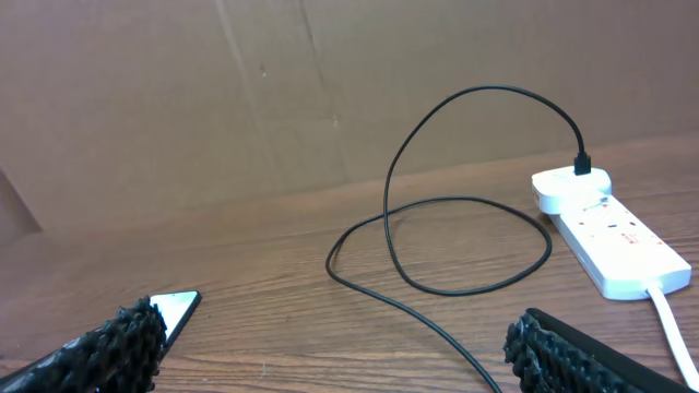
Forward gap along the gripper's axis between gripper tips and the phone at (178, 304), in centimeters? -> 26.7 cm.
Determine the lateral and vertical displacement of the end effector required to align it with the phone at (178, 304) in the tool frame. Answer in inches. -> Left: 8.3 in, down: 9.2 in.
